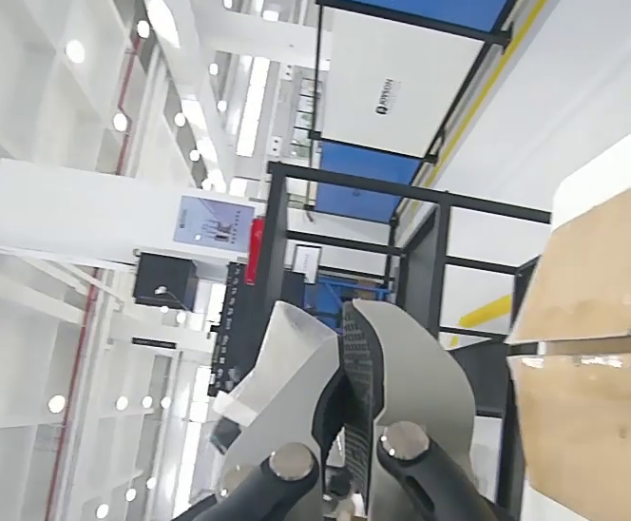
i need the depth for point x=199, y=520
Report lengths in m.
0.073 meters

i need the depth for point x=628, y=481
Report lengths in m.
0.250 meters

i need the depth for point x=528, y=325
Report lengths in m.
0.377 meters

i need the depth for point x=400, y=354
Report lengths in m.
0.096 meters

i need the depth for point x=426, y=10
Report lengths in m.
2.314 meters

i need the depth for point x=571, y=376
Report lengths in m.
0.315 meters

